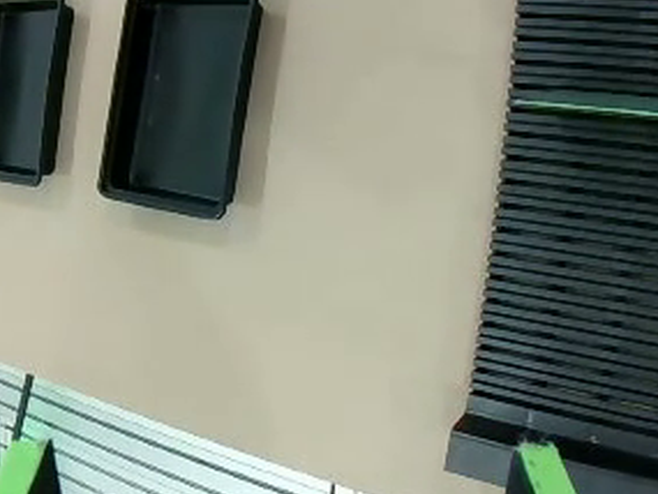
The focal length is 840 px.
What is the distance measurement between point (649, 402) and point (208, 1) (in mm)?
465

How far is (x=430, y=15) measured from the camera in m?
0.581

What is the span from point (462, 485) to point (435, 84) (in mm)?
289

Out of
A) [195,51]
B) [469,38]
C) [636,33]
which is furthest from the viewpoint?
[195,51]

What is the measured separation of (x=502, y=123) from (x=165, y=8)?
326 millimetres

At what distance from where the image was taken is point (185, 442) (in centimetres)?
87.4

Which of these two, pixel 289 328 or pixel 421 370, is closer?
pixel 421 370

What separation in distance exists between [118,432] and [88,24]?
0.469m

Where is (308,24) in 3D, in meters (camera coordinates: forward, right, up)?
(0.631, -0.015, 0.174)

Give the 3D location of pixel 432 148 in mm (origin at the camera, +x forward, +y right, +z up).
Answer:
(583, 75, 70)

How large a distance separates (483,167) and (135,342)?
1.163 ft

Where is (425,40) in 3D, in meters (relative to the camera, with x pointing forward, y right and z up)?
(0.582, 0.071, 0.149)

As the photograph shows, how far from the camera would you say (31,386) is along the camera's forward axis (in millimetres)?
995

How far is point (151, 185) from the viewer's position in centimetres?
71.0

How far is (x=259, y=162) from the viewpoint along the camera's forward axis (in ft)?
2.153

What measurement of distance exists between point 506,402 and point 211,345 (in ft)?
0.867

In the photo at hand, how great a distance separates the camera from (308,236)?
63.5 cm

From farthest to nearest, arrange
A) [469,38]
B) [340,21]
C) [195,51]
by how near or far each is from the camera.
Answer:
1. [195,51]
2. [340,21]
3. [469,38]

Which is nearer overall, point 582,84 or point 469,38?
point 582,84

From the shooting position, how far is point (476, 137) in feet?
1.860

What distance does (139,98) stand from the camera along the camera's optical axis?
711 mm

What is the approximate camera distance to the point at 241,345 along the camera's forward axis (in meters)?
0.668

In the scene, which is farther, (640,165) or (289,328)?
(289,328)
